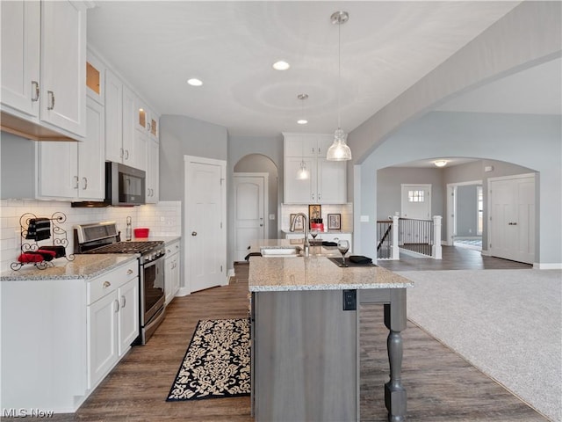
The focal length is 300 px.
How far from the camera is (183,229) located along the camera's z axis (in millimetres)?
4574

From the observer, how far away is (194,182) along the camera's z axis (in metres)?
4.75

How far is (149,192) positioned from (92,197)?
5.08 ft

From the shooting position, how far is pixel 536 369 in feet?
8.07

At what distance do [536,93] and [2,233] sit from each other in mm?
6820

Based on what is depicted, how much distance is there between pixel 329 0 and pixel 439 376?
9.62 feet

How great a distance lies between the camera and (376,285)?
1743 mm

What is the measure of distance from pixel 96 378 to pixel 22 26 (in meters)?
2.19

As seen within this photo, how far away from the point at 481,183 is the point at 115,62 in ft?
33.0

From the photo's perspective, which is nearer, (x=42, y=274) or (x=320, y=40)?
(x=42, y=274)

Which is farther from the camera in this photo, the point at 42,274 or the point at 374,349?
the point at 374,349

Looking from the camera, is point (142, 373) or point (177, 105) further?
point (177, 105)

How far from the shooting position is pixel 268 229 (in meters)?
7.58

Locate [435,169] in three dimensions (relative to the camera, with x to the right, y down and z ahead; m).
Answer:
(5.64, -1.53, 10.89)

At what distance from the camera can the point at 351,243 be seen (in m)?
5.47

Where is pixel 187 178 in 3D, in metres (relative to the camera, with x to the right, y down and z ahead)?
(-1.46, -0.50, 4.65)

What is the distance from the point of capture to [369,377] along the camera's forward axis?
2373 millimetres

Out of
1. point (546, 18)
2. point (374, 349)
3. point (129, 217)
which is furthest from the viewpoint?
point (129, 217)

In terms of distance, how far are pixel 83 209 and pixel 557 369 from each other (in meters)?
4.54

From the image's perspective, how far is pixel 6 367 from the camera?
1.88m

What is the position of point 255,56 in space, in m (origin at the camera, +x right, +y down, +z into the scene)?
(-0.23, -1.45, 2.79)

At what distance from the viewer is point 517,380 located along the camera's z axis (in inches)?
91.3

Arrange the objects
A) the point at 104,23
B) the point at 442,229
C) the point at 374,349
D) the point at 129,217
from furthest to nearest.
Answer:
the point at 442,229
the point at 129,217
the point at 374,349
the point at 104,23
